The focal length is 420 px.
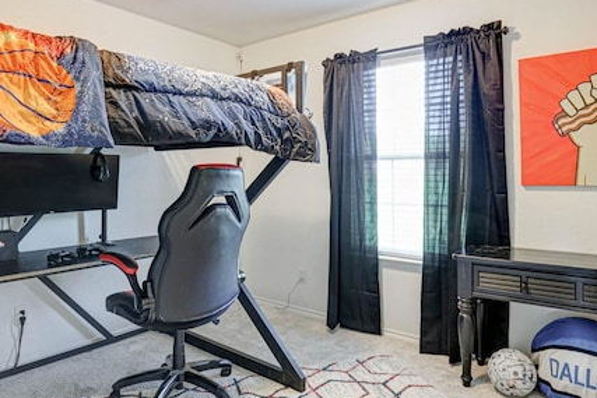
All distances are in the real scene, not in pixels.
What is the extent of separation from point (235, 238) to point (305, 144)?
0.69m

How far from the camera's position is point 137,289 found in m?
2.10

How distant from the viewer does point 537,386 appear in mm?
2471

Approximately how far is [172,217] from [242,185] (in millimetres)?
406

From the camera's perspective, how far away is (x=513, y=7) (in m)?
2.72

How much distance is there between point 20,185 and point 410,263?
2.68m

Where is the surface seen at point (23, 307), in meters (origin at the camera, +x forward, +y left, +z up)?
(2.78, 1.80, -0.71)

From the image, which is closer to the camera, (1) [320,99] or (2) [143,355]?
(2) [143,355]

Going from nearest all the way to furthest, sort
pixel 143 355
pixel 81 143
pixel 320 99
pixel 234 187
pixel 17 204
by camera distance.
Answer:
pixel 81 143 < pixel 234 187 < pixel 17 204 < pixel 143 355 < pixel 320 99

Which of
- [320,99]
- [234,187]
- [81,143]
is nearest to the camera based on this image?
[81,143]

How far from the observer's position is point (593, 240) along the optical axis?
2.56 metres

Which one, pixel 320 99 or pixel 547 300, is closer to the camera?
pixel 547 300

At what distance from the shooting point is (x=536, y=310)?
2701 millimetres

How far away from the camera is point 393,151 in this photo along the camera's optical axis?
332cm

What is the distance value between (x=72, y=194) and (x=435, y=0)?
286cm

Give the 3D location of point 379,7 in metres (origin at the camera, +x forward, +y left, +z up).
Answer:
(3.23, -0.63, 1.49)

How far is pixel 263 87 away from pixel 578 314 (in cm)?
229

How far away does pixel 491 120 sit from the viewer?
274 cm

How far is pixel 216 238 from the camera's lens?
2.08 m

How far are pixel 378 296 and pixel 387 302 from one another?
3.7 inches

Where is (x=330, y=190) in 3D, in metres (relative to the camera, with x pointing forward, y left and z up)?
(3.54, -0.27, 0.08)

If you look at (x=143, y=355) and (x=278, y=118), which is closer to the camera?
(x=278, y=118)

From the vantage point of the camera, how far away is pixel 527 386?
7.84 ft
